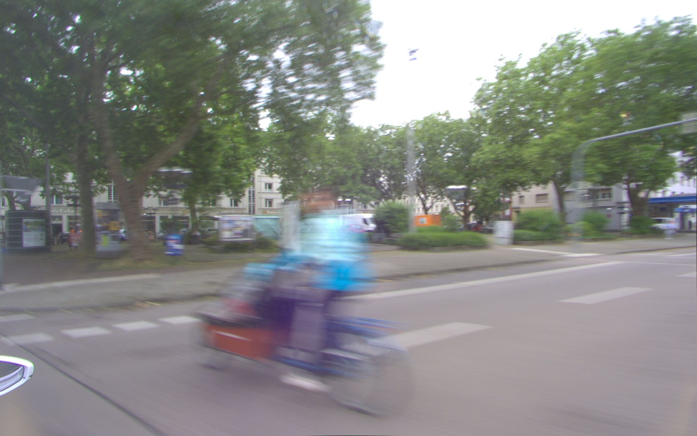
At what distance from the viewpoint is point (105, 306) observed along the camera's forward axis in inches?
298

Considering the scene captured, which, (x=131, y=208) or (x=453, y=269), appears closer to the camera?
(x=453, y=269)

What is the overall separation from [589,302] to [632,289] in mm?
2477

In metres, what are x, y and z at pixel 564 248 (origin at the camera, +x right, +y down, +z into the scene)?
(13.18, 1.40, 21.81)

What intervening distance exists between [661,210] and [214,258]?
239 feet

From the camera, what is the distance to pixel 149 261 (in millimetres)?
15508

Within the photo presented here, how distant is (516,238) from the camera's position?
23.8 metres

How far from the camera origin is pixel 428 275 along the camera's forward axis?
39.6 feet

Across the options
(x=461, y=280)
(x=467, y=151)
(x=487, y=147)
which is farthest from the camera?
(x=467, y=151)

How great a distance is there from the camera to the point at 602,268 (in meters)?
13.1

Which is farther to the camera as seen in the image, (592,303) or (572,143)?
(572,143)

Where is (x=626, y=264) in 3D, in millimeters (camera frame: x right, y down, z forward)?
(10878, 1498, 14000)

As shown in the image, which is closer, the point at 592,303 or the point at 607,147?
the point at 592,303

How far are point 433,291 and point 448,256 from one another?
27.0 ft

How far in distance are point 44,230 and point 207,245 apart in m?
10.2

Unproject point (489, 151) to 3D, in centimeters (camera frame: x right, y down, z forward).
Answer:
(1701, -848, 4305)

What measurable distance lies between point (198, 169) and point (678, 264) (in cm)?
2463

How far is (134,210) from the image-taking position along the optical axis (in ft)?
50.8

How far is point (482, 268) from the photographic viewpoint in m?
13.5

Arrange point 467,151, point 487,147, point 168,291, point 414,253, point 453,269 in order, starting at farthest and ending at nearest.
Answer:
point 467,151
point 487,147
point 414,253
point 453,269
point 168,291

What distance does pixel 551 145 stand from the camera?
34.3 metres

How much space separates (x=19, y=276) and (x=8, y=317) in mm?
7555

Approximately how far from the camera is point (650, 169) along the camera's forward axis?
29.6m
